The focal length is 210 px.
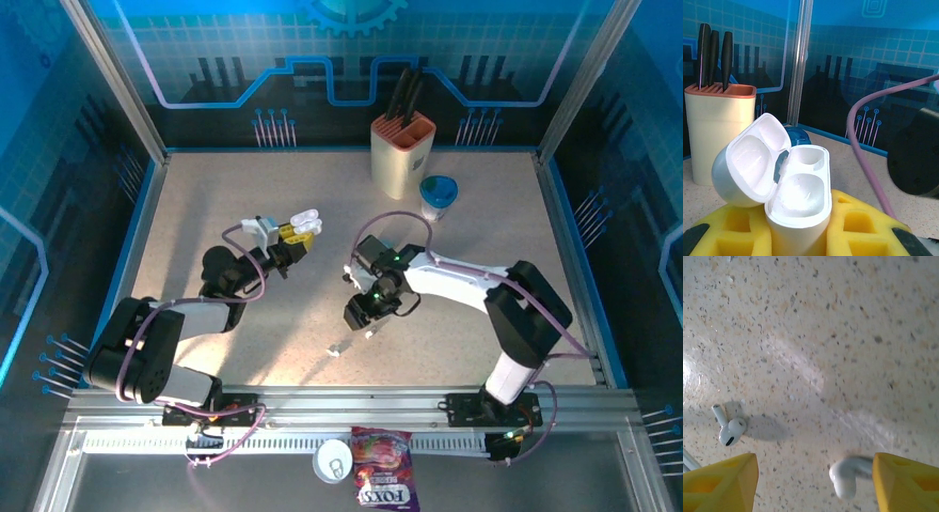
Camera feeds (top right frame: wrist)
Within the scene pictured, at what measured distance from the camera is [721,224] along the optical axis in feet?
0.214

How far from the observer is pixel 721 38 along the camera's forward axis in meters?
0.551

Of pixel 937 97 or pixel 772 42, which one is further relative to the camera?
pixel 772 42

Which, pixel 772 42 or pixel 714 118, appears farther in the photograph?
pixel 772 42

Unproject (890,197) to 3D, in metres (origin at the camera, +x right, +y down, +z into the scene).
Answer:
(0.187, 0.162, 0.499)

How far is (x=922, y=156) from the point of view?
0.528 feet

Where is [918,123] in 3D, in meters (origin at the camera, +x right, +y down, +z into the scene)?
(0.086, -0.004, 0.171)

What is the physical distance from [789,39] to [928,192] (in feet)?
2.532

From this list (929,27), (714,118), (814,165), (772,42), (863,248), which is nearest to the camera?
(863,248)

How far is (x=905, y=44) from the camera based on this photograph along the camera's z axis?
67.9cm

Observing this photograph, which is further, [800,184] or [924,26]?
[924,26]

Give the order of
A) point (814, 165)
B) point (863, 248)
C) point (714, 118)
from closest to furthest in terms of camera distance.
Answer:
point (863, 248) < point (814, 165) < point (714, 118)

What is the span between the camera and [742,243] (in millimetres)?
59

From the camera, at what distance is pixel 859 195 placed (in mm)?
484

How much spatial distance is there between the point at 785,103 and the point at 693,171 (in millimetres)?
533

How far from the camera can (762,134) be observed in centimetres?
9.0

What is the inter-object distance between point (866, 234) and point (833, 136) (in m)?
0.806

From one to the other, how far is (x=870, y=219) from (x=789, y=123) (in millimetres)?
877

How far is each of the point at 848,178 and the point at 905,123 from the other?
323 millimetres

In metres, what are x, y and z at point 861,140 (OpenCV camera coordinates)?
(0.193, 0.048, 0.816)

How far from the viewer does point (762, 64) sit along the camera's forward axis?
2.346 ft

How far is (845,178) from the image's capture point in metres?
0.548

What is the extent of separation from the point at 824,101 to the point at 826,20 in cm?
30.5
